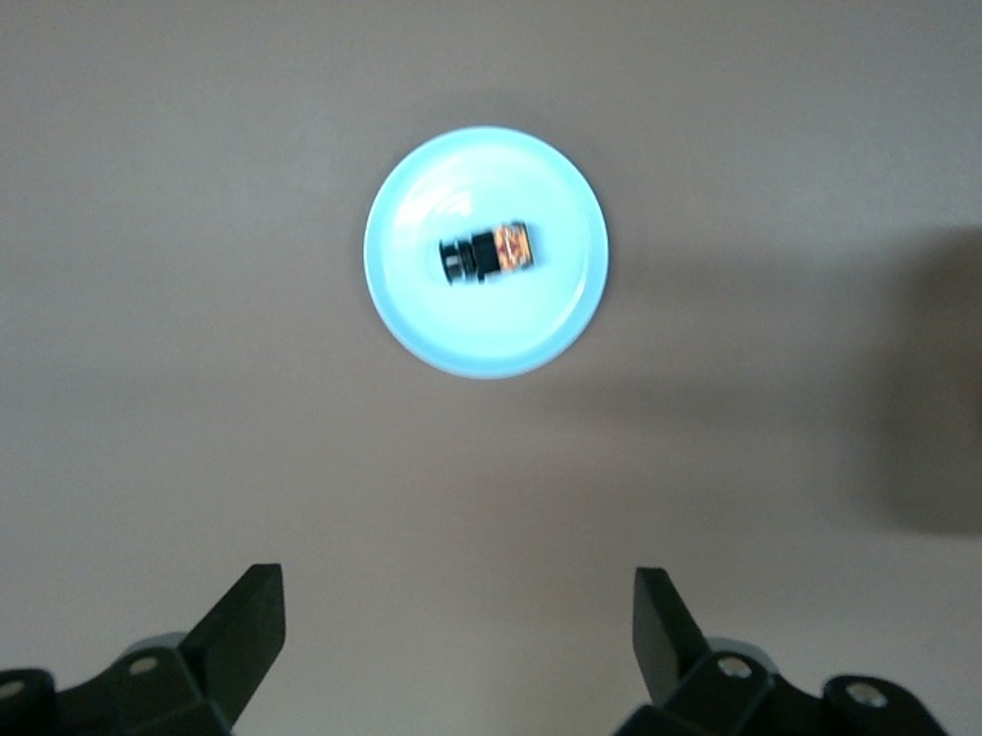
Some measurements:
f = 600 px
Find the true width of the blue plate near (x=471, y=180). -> 0.184 metres or so.
